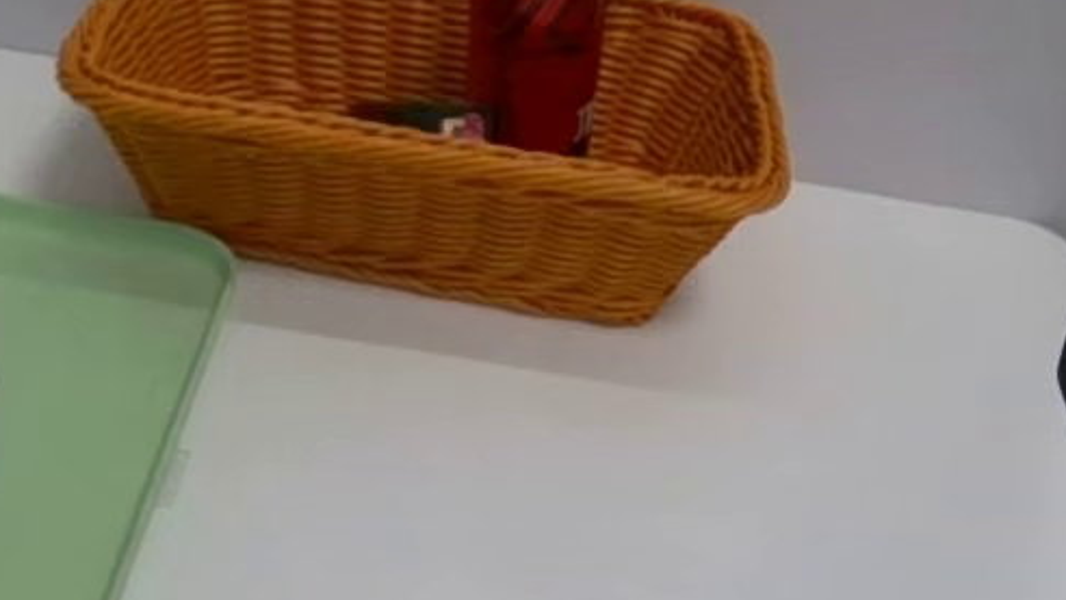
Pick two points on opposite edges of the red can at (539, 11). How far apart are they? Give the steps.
Physical size ≈ 5.3 cm
Opposite edges: (472, 5), (604, 18)
Size in pixels = sqrt((604 - 472)^2 + (18 - 5)^2) = 133 px
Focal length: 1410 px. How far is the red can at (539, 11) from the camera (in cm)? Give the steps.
Depth = focal length * physical size / size in pixels = 1410 * 5.3 / 133 = 56.2 cm
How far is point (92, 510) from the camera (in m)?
0.476
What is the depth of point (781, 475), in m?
0.544
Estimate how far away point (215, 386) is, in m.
0.543
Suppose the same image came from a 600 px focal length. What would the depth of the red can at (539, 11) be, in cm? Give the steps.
Depth = focal length * physical size / size in pixels = 600 * 5.3 / 133 = 23.9 cm
